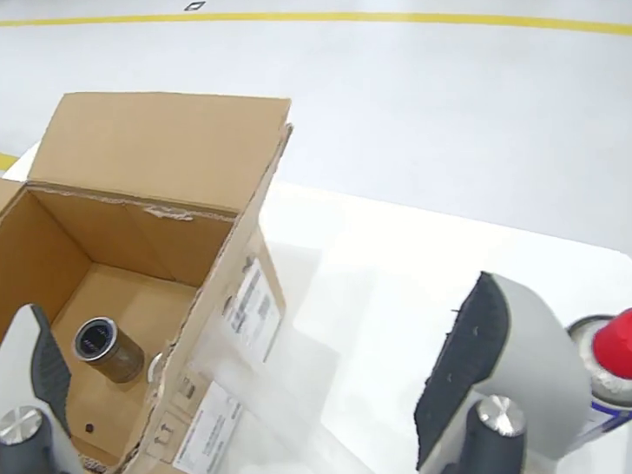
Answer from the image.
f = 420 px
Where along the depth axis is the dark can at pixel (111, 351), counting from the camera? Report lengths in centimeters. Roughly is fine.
~43 cm.
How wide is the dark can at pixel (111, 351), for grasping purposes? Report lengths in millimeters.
~47 mm.
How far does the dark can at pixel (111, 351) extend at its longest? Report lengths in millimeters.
~82 mm.
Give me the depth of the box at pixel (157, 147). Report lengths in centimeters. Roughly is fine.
~42 cm.
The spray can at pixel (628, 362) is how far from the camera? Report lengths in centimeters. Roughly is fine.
~21 cm.
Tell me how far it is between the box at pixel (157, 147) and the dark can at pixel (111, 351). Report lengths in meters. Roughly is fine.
~0.21 m.
